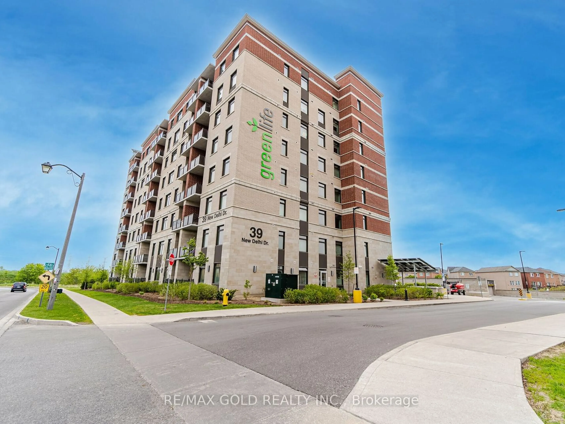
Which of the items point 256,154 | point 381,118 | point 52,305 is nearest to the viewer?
point 52,305

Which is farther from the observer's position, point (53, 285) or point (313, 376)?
point (53, 285)

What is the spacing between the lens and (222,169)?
27284 mm

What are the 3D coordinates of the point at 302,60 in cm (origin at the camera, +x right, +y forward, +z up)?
(249, 3427, 1825)

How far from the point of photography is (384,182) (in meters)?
38.8

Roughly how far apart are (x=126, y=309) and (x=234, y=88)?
871 inches

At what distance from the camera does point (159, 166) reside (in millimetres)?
47337

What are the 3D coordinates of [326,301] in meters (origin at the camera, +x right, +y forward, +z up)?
(3.36, 21.74, -6.84)

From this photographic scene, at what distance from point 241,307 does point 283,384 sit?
42.5 ft

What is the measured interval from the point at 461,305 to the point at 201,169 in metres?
27.8

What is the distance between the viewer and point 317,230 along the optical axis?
3088 cm

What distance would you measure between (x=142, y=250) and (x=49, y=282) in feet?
88.5

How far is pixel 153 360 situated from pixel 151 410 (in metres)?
2.66

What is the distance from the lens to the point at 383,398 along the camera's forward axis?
3834mm

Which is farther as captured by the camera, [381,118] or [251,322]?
[381,118]

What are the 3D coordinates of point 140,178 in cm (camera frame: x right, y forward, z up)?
(-2637, 5407, 624)

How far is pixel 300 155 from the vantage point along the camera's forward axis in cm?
3149

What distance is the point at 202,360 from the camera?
592cm

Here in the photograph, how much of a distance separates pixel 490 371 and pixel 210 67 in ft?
122

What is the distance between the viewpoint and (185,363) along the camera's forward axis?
569cm

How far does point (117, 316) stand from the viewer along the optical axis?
13.3 m

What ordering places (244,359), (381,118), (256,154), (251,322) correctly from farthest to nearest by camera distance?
1. (381,118)
2. (256,154)
3. (251,322)
4. (244,359)

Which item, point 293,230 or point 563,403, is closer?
point 563,403
